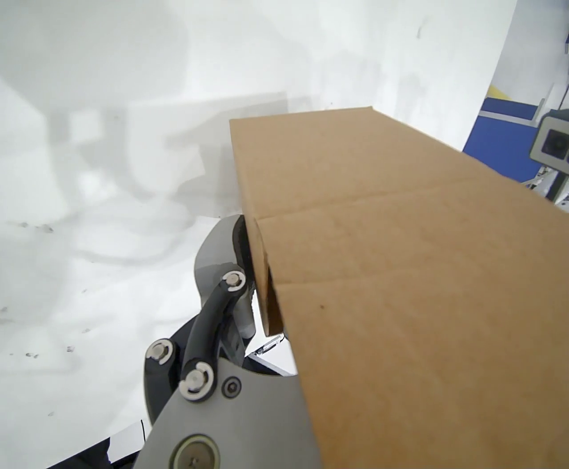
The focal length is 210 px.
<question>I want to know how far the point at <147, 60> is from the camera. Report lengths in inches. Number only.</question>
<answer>3.5</answer>
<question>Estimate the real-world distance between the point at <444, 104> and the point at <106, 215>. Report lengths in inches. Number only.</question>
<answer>15.3</answer>
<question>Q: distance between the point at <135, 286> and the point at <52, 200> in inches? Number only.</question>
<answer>2.7</answer>
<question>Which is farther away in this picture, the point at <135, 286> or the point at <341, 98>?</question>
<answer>point at <341, 98></answer>
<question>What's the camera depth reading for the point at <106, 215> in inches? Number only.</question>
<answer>4.3</answer>
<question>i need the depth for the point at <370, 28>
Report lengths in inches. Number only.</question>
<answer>5.8</answer>
